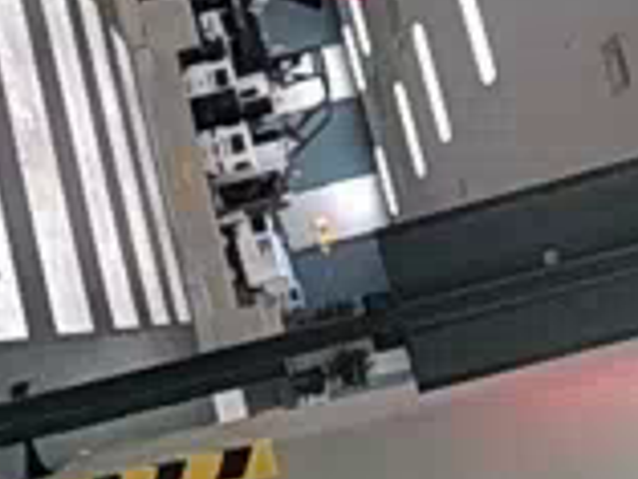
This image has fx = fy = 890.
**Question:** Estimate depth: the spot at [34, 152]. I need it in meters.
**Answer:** Its depth is about 3.577 meters.

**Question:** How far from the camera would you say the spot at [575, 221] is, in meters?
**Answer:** Close to 1.788 meters.

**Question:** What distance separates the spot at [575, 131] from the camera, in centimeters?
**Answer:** 535.0 centimeters.

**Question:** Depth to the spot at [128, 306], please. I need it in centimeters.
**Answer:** The camera is 471.3 centimeters from the spot at [128, 306].

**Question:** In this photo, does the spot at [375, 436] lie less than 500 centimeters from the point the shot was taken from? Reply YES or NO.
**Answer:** YES

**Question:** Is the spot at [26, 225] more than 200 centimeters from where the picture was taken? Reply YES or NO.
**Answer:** YES

